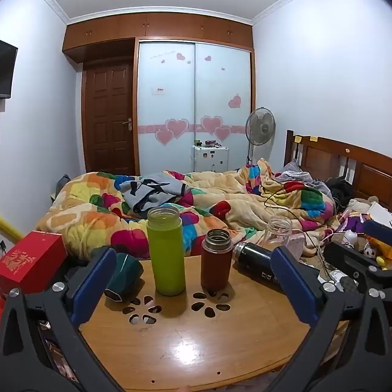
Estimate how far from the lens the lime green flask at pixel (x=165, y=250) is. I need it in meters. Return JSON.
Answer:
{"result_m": 0.301}
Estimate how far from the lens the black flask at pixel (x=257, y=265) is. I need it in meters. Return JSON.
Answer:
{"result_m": 0.374}
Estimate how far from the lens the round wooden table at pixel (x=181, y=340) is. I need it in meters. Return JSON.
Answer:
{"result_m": 0.241}
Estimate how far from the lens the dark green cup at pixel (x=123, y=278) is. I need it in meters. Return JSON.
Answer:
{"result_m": 0.308}
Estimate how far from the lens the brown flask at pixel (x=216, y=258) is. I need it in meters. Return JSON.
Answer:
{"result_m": 0.323}
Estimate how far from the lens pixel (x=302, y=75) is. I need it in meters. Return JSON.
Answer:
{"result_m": 1.266}
